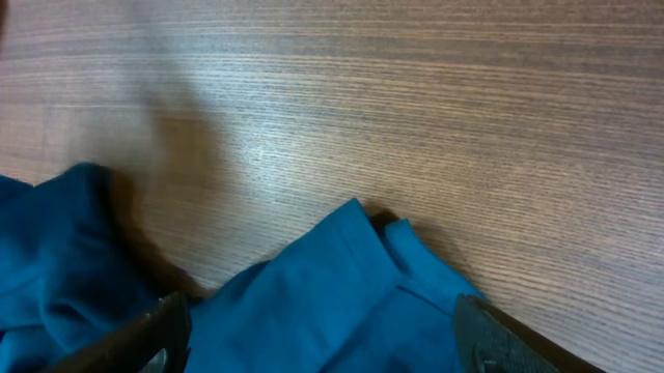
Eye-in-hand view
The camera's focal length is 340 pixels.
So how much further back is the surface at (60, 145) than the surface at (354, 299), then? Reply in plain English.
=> The surface at (60, 145) is 11.0 centimeters farther back.
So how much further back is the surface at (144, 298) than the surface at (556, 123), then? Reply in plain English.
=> The surface at (144, 298) is 7.0 centimeters farther back.
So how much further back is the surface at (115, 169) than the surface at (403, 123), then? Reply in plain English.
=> The surface at (115, 169) is 7.6 centimeters farther back.
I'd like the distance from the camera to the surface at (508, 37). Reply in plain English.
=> 18.5 centimeters.
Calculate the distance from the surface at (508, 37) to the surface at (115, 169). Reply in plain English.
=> I get 30.2 centimeters.
